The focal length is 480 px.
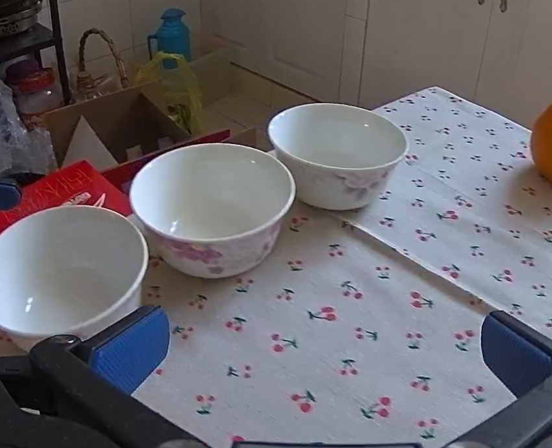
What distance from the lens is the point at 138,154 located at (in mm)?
1152

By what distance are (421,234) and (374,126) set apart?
0.105 metres

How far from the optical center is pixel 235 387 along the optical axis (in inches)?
10.47

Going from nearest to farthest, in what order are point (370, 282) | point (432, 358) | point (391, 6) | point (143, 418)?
point (143, 418)
point (432, 358)
point (370, 282)
point (391, 6)

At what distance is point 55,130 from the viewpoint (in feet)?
3.339

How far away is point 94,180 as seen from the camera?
2.179 feet

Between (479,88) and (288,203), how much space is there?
1.005 metres

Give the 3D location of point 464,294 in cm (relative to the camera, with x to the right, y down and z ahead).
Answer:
(13.0, 5.0, 31.7)

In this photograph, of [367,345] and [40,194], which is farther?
[40,194]

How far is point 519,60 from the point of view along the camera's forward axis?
0.997 metres

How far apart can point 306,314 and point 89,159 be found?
2.526 ft

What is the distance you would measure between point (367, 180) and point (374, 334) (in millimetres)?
115

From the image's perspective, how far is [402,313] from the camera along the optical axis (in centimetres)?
30.9

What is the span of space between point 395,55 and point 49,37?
1.002 m

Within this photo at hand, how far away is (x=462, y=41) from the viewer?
3.584 feet

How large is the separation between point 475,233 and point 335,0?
1.181 m

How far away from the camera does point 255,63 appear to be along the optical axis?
1755mm

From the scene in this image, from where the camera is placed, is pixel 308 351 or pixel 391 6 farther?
pixel 391 6

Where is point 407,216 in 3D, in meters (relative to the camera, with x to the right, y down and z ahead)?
(0.107, -0.006, 0.386)

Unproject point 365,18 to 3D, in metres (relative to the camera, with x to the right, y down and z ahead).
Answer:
(0.249, -0.588, 1.289)

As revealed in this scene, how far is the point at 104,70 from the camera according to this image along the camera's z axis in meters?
1.627

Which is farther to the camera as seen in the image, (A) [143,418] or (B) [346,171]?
(B) [346,171]

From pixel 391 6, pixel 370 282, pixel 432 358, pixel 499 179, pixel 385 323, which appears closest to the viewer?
pixel 432 358
